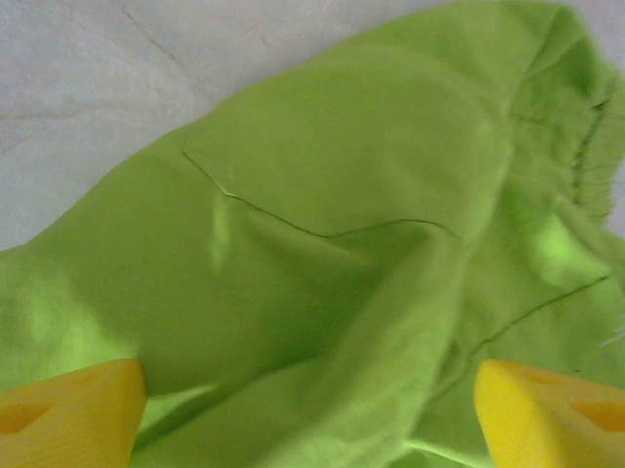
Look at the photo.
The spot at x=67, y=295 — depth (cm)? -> around 9.3 cm
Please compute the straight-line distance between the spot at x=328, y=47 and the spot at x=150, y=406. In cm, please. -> around 16.7 cm
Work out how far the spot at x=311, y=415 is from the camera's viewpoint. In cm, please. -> around 8.1 cm
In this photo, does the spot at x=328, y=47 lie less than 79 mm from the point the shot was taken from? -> no
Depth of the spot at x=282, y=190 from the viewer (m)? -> around 0.118 m
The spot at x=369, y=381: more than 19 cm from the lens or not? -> no
